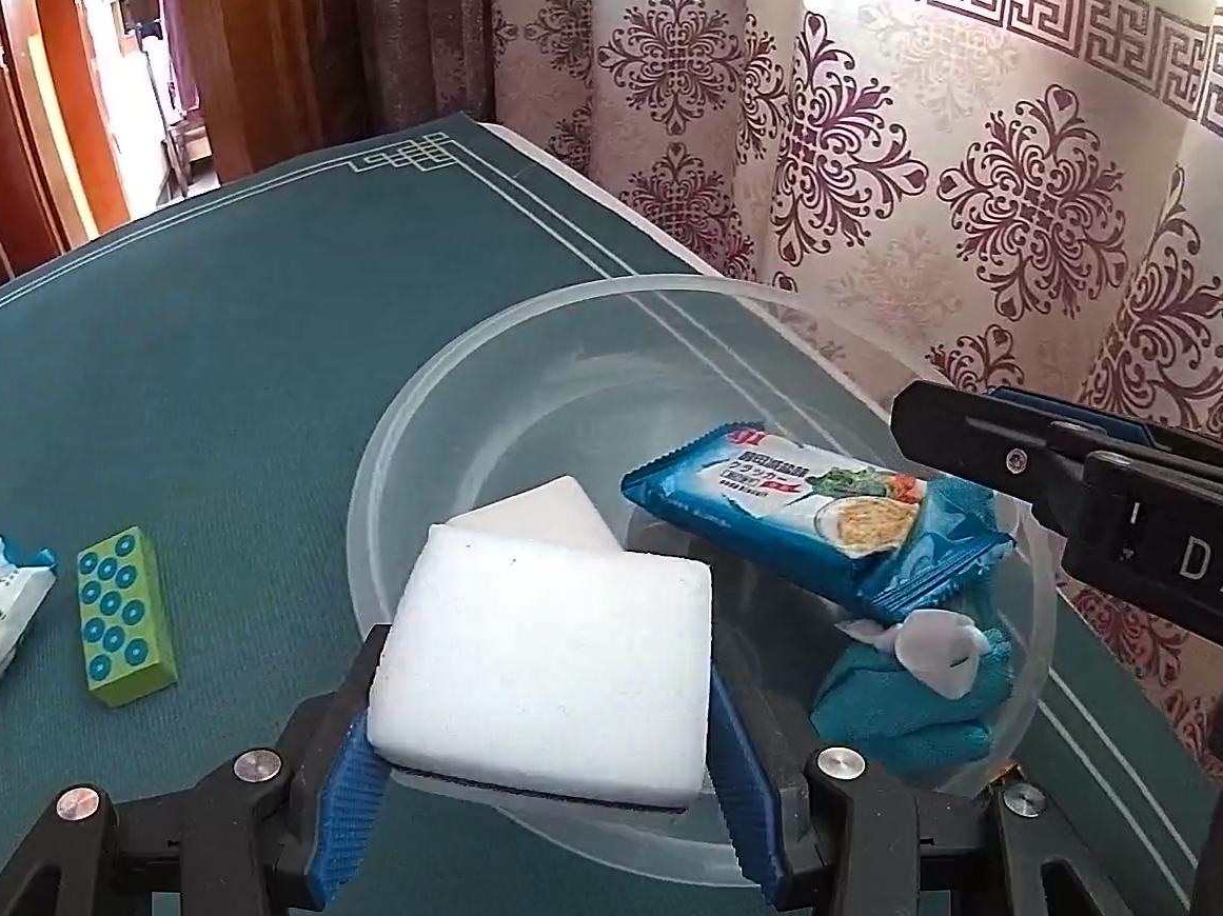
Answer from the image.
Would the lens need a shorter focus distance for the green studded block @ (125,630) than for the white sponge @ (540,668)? no
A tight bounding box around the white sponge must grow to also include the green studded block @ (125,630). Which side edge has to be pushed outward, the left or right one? left
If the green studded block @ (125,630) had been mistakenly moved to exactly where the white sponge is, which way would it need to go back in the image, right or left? left
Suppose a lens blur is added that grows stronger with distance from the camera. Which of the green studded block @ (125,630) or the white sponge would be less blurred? the white sponge
